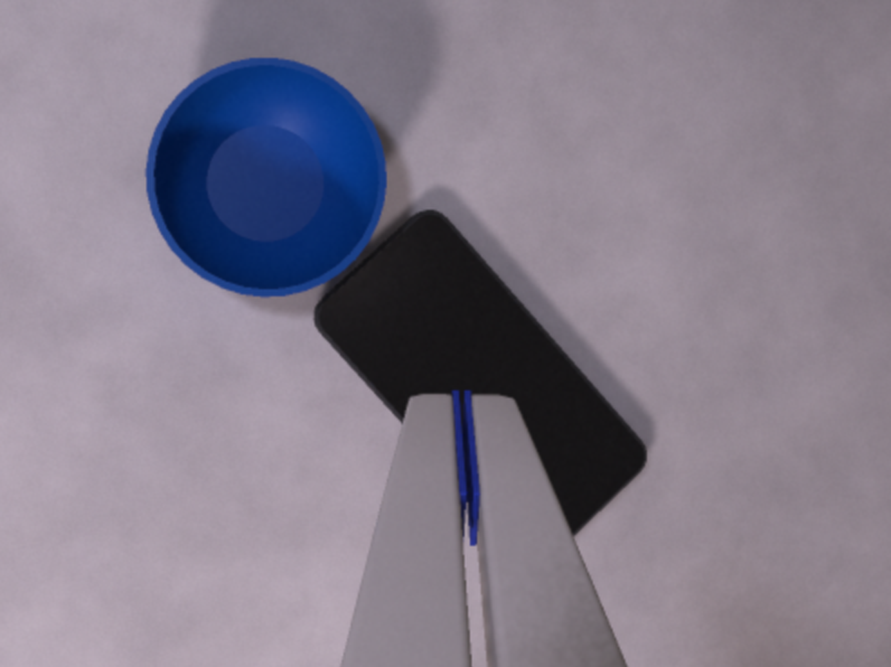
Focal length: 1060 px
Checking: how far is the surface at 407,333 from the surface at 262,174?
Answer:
9.0 centimetres
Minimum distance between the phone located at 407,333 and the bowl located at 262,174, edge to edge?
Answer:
1.5 centimetres
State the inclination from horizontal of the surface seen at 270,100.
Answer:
51°
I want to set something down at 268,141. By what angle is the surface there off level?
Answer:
0°
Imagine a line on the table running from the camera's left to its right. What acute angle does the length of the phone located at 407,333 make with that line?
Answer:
48°
